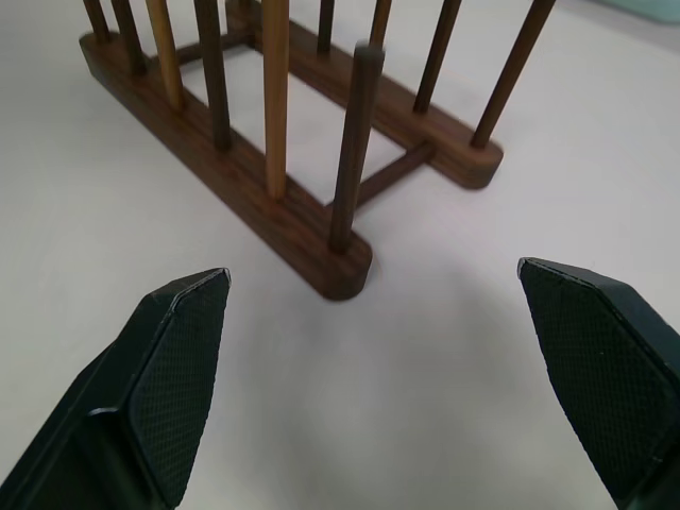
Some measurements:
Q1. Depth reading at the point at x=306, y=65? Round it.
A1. 24 centimetres

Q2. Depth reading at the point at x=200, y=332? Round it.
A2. 8 centimetres

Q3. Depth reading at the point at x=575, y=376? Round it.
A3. 8 centimetres

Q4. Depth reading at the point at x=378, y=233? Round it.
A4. 18 centimetres

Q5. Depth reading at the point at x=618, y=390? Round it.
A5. 7 centimetres

